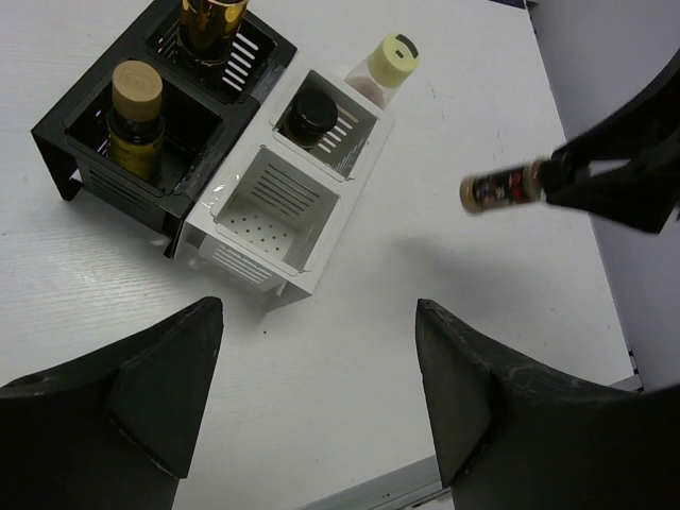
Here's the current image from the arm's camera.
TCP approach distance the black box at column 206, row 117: 20.8 cm
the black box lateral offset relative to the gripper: 9.4 cm left
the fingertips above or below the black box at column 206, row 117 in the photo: below
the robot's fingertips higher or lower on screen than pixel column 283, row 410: higher
